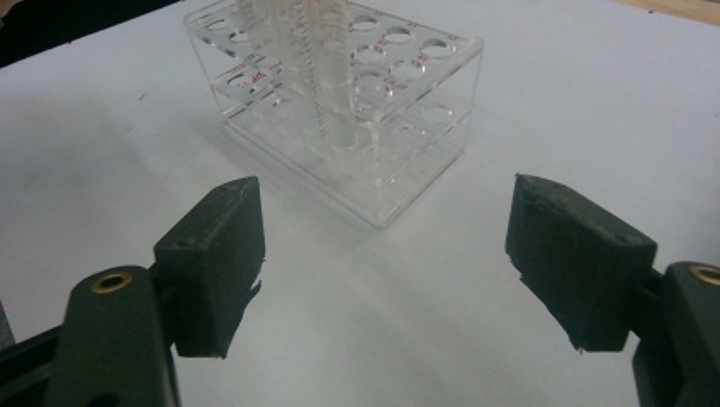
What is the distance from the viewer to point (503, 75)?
28.1cm

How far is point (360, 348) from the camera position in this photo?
0.162m

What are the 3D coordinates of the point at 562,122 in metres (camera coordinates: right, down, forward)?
(0.134, -0.053, 0.243)

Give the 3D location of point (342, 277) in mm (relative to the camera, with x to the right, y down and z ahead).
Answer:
(-9, 37, 185)

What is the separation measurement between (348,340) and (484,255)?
0.079 m

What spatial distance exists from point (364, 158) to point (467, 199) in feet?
0.210

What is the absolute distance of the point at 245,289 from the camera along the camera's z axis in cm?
8.9

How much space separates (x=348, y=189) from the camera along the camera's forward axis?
0.219 meters

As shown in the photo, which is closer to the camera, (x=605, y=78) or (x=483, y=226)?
(x=483, y=226)

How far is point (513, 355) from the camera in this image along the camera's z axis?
0.156m

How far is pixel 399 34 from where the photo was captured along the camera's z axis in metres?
0.193

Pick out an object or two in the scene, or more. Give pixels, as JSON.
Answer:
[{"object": "clear rack", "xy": [340, 109]}]

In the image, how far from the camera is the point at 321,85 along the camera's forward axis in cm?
16.9

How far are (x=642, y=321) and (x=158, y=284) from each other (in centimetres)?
9.0

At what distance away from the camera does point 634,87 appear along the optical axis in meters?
0.260

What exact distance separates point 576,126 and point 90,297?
0.876 feet

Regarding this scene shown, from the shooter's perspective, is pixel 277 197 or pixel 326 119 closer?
pixel 326 119

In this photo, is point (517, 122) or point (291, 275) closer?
point (291, 275)
